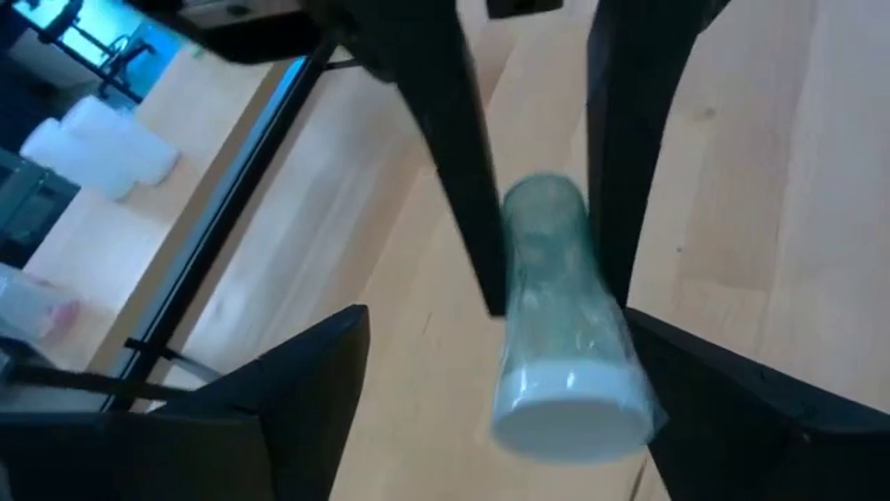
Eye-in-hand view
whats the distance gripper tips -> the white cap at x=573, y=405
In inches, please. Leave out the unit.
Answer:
1.6
